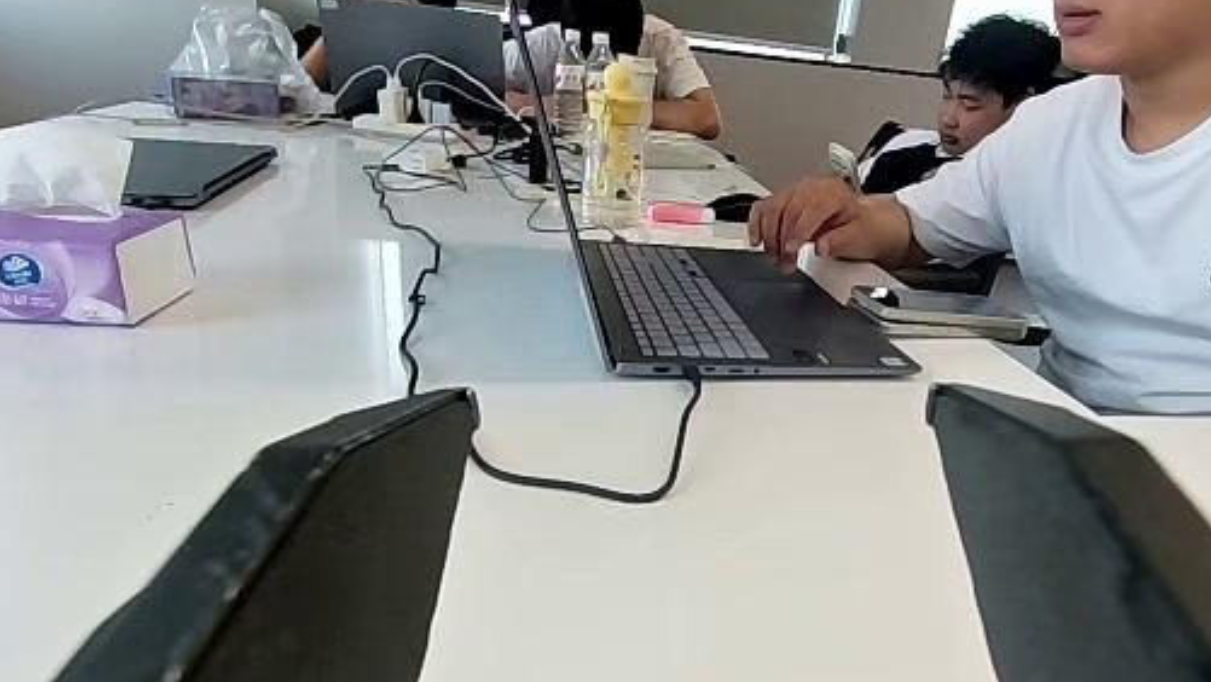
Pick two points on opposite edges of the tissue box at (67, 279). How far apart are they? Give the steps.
True size: about 7.0 cm
Endpoints: (67, 322), (69, 215)
Size in pixels = sqrt((69 - 67)^2 + (322 - 215)^2) = 107 px
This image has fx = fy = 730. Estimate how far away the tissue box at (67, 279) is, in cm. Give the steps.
Depth = focal length * true size / size in pixels = 730 * 7.0 / 107 = 47.8 cm
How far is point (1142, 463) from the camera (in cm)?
6.9
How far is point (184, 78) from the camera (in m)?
1.282
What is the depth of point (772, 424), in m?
0.475
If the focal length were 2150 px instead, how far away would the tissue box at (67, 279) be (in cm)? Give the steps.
Depth = focal length * true size / size in pixels = 2150 * 7.0 / 107 = 140.7 cm
